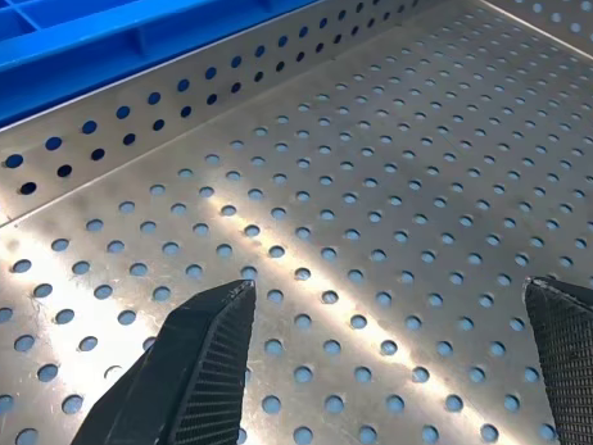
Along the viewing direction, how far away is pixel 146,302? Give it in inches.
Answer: roughly 8.1 inches
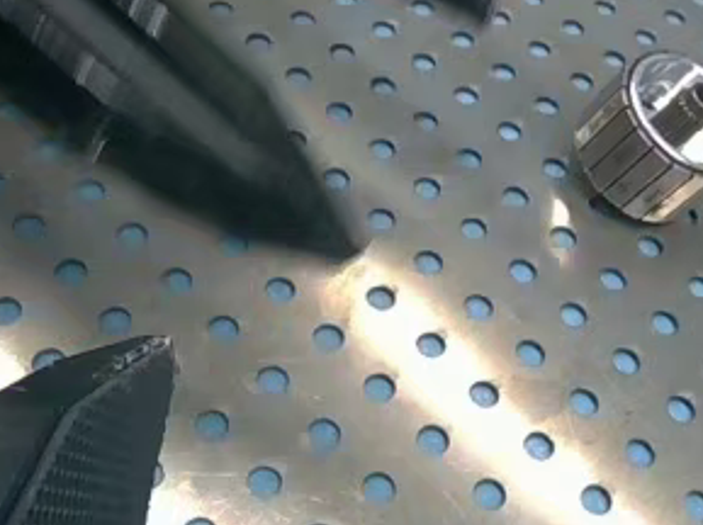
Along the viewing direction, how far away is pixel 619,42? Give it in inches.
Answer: roughly 11.1 inches
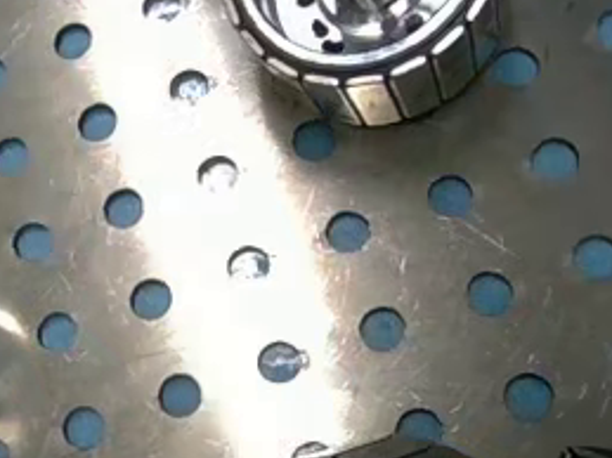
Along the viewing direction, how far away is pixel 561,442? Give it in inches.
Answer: roughly 5.6 inches
